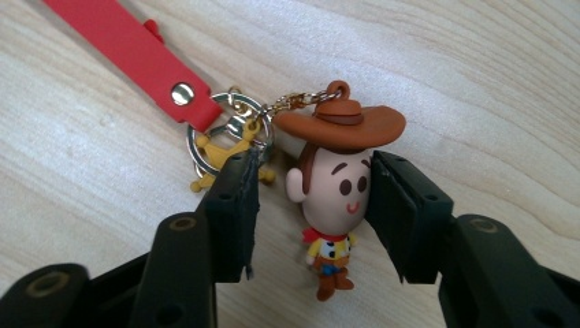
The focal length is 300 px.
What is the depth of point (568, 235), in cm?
12.7
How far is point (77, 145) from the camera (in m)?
0.106
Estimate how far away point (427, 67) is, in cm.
11.6
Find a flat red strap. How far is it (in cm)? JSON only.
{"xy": [129, 47], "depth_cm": 9.9}
